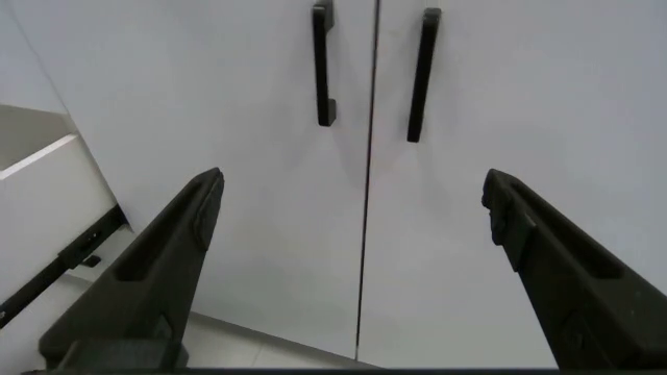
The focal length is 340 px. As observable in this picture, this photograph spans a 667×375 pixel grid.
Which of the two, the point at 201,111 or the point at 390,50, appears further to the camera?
the point at 201,111

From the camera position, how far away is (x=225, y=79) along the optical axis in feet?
1.10

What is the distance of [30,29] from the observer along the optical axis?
14.46 inches

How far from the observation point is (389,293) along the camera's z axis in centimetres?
47.6

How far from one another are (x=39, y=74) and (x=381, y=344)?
24.18 inches

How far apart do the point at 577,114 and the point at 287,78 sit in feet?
0.81

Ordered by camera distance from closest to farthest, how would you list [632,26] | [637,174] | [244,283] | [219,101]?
[632,26]
[637,174]
[219,101]
[244,283]

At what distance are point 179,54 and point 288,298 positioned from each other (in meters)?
0.40

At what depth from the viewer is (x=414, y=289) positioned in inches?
17.95

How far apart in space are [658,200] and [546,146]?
109 millimetres

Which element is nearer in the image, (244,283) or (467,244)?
(467,244)

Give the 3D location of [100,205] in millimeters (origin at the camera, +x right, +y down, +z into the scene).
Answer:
(-357, 27, 526)

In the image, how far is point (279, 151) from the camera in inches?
14.69

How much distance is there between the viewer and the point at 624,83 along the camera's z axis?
24.5cm

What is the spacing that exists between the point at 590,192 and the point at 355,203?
0.22 m

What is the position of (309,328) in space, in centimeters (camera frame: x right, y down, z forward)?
(-3.8, 25.1, 60.4)

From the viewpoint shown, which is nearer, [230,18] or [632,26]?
[632,26]

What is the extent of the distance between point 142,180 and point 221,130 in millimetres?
182

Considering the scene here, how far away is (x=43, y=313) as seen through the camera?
78.1 cm

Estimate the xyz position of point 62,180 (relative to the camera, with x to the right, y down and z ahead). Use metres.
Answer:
(-0.368, -0.010, 0.463)

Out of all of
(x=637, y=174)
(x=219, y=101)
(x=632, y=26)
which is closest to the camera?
(x=632, y=26)

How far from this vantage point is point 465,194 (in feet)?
1.12

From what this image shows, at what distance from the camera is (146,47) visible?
33.8 cm
